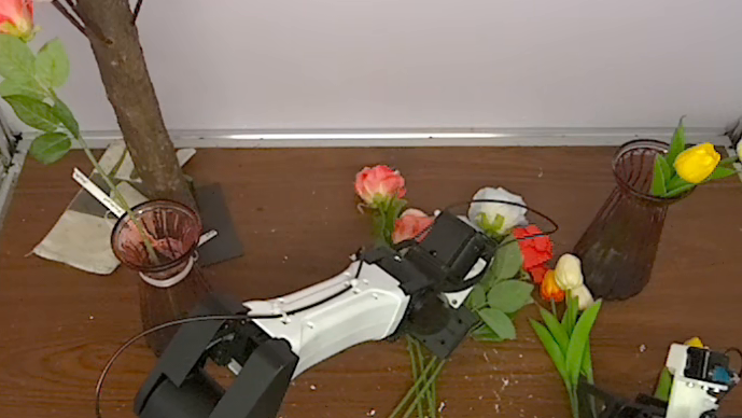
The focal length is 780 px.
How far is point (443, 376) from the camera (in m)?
0.966
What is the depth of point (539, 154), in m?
1.227
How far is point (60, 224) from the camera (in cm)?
113.6
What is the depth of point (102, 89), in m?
0.896
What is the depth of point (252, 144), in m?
1.261
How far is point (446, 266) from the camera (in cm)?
80.3
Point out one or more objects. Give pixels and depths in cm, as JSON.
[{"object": "pink orange rose", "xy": [29, 73], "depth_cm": 78.7}, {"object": "beige paper sheet", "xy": [74, 238], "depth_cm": 112.8}, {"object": "orange tulip", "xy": [550, 284], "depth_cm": 101.7}]
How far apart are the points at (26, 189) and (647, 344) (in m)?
0.923
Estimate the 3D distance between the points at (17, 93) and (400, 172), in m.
0.543
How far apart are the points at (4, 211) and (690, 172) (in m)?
0.937
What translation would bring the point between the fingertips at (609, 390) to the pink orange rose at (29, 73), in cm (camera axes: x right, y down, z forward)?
-60.9, -33.6, -7.1
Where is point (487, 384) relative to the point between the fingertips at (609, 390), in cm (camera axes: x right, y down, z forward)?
-11.2, 1.7, 10.8
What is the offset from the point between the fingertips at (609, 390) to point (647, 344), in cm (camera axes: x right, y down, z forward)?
10.2, -2.6, 14.5
